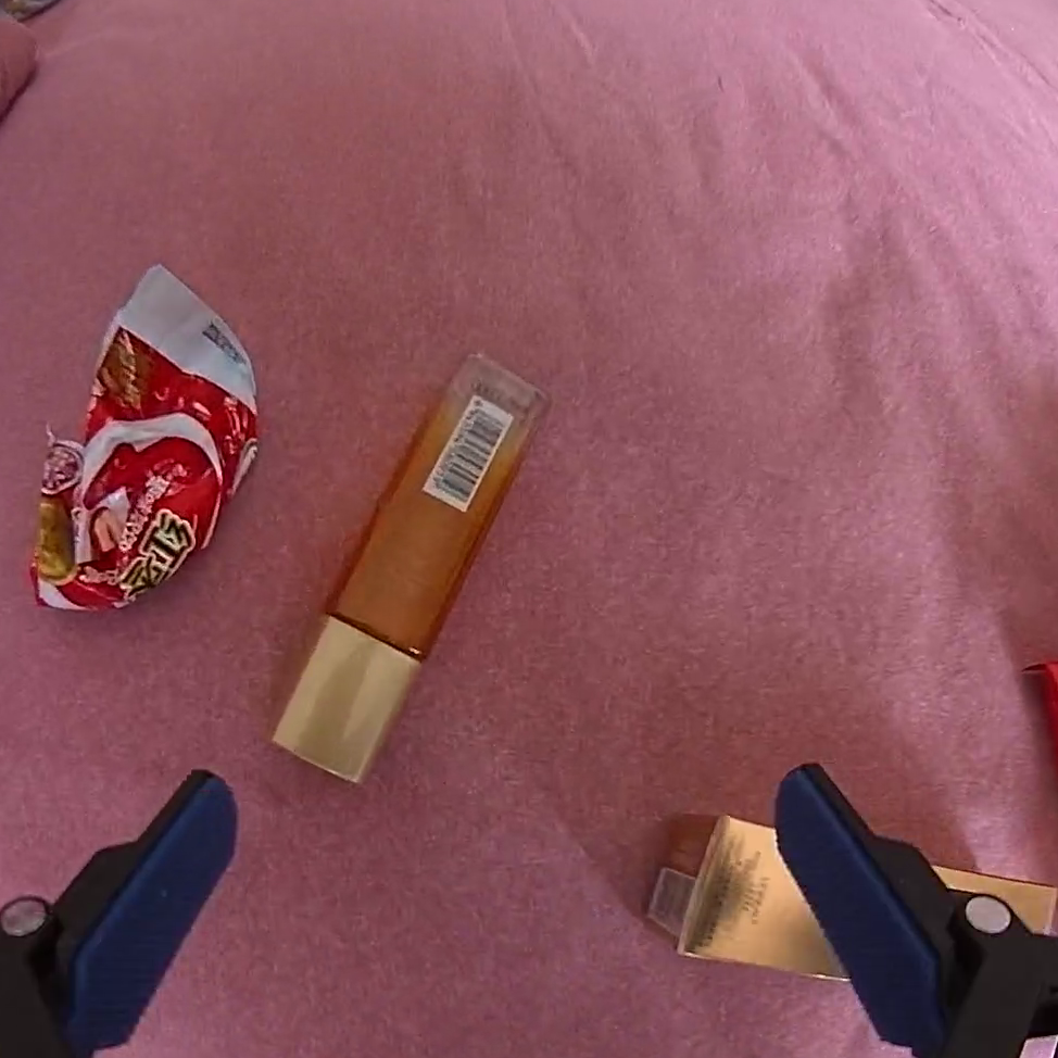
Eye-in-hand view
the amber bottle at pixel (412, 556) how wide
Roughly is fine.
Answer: 3 centimeters
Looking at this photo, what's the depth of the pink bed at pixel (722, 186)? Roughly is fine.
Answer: 23 centimeters
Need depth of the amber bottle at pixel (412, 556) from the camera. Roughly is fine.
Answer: 17 centimeters
